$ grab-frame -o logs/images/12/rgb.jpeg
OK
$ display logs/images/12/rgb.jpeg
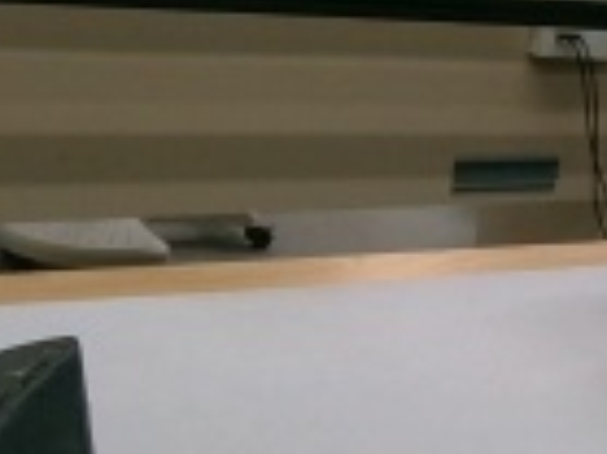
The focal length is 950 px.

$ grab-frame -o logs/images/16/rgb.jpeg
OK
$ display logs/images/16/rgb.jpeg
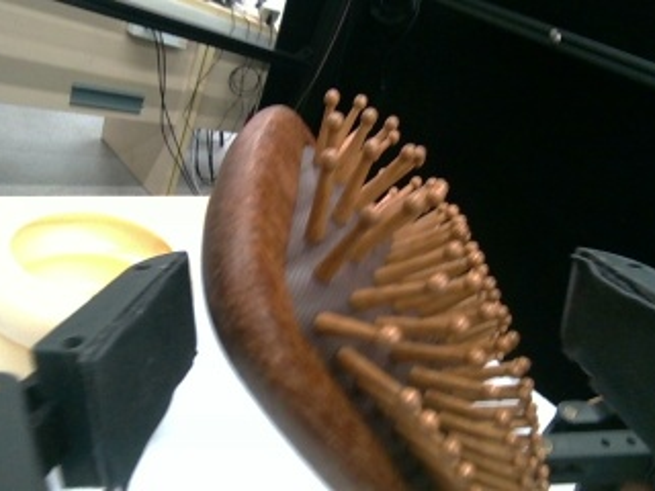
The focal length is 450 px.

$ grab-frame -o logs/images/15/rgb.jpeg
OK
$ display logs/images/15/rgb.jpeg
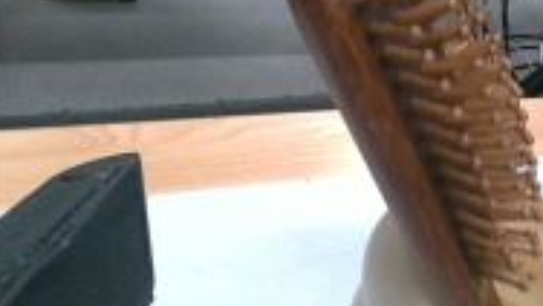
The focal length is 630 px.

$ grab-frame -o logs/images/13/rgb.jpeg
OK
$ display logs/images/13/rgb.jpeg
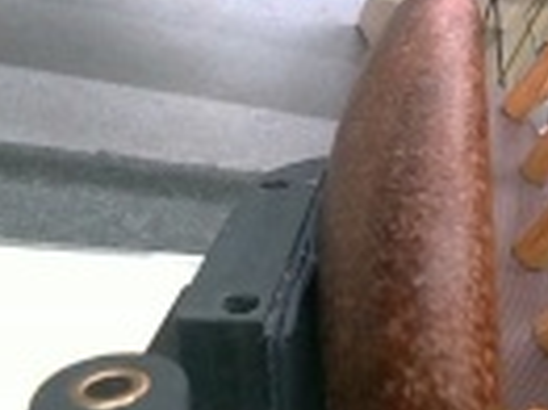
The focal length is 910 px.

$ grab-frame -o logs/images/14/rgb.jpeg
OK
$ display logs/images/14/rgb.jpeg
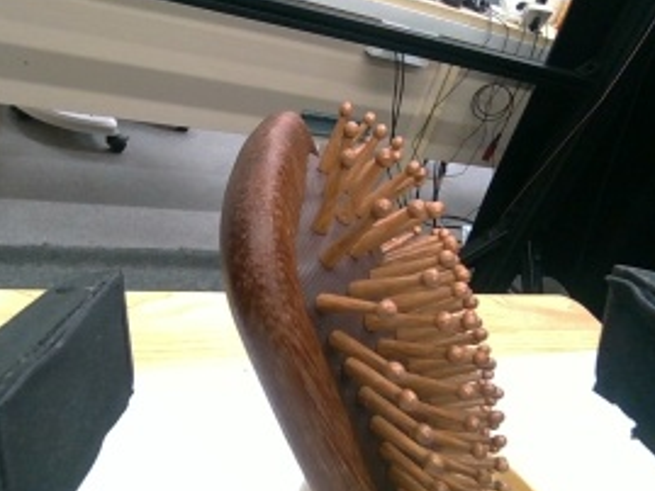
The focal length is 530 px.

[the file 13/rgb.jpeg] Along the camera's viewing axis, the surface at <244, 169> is 1.53 m out.
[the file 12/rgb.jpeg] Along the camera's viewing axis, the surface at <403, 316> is 0.46 m out.
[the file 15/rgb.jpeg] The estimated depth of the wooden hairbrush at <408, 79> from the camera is 0.13 m.
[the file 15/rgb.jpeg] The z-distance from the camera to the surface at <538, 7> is 1.86 m.
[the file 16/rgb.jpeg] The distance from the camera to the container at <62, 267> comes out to 0.24 m.
